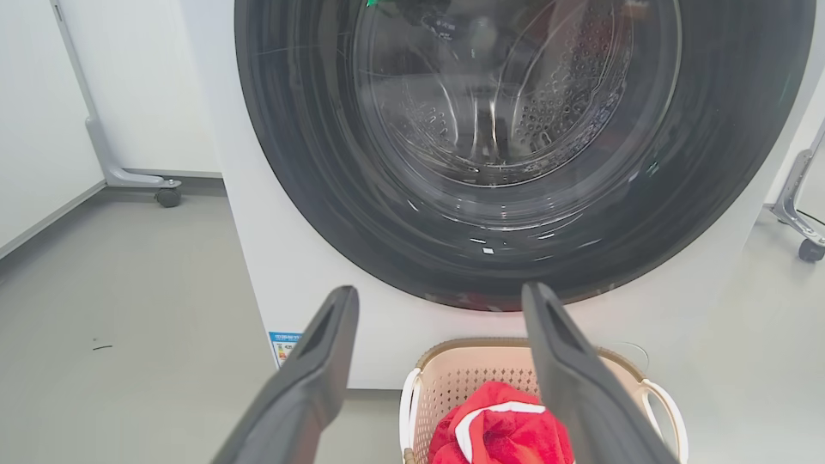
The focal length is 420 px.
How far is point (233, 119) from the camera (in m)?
0.40
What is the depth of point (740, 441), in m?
0.57
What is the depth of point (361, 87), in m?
0.40
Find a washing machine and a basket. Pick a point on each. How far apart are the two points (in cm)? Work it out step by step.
Washing machine: at (499, 88), depth: about 42.1 cm
Basket: at (461, 363), depth: about 53.3 cm
Gap across the image: about 31.3 cm
Depth gap = 53.3 - 42.1 = 11.2 cm
Total distance = sqrt(gap across the image^2 + depth gap^2) = sqrt(31.3^2 + 11.2^2) = 33.2 cm
